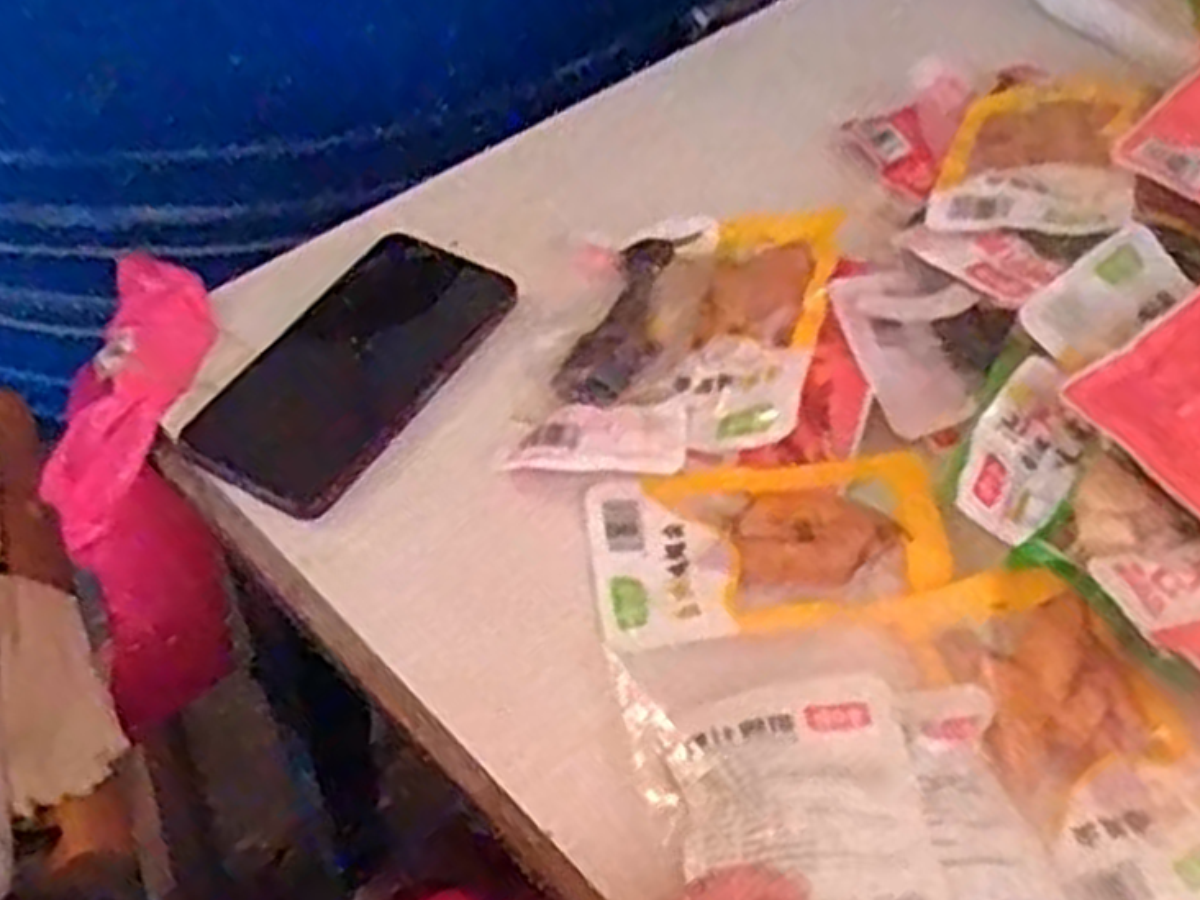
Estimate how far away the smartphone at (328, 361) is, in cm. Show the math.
Edge pixels: (236, 487), (467, 258)
Real span across the view ≈ 14.7 cm
Apparent span = √((467 - 236)² + (487 - 258)²) = 325 px
Focal length ≈ 1280 px
Depth = focal length × real span / apparent span = 1280 × 14.7 / 325 = 57.9 cm
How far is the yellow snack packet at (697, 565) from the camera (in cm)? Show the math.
Edge pixels: (592, 572), (942, 513)
Real span across the view ≈ 14.4 cm
Apparent span = √((942 - 592)² + (572 - 513)²) = 355 px
Depth = focal length × real span / apparent span = 1280 × 14.4 / 355 = 51.9 cm
